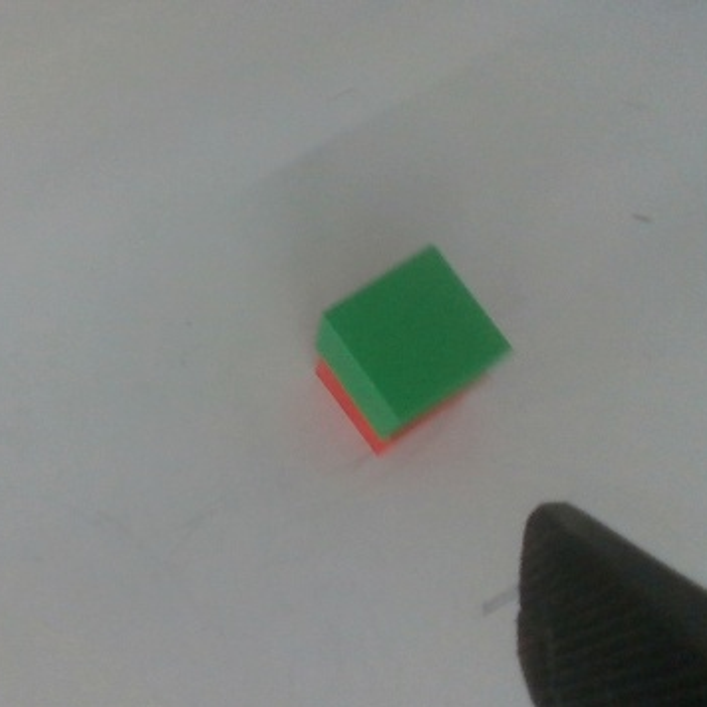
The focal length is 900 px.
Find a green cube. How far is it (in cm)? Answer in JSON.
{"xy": [414, 340], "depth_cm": 30.1}
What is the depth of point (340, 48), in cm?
46.3
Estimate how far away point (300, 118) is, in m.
0.455
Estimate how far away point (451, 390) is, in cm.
29.7
